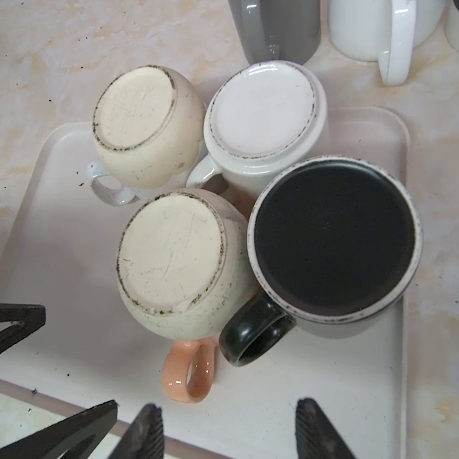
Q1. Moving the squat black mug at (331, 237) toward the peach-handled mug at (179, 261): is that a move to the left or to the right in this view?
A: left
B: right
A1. A

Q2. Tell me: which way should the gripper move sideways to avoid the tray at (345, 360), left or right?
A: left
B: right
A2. A

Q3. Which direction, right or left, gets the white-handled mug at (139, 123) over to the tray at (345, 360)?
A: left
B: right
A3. B

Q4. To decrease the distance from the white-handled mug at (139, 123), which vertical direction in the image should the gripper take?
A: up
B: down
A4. A

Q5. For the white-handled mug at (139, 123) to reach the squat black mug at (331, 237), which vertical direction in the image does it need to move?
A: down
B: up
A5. A

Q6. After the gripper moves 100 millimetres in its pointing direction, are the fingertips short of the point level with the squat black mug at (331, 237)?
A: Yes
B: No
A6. B

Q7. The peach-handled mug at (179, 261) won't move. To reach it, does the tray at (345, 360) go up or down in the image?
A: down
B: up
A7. B

